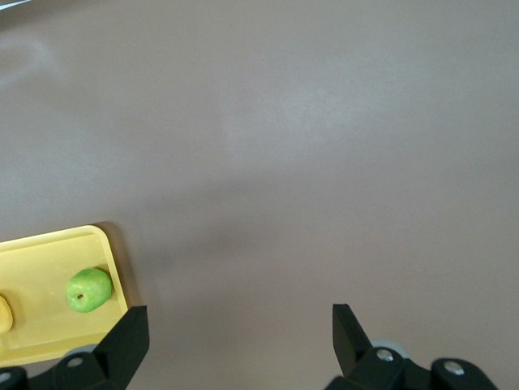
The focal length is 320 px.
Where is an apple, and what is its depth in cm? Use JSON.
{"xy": [87, 289], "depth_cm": 58.5}
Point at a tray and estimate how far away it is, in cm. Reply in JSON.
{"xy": [49, 248], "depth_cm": 64.2}
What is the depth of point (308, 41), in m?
0.569
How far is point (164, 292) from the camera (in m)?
0.656
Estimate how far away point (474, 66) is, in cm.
56.7
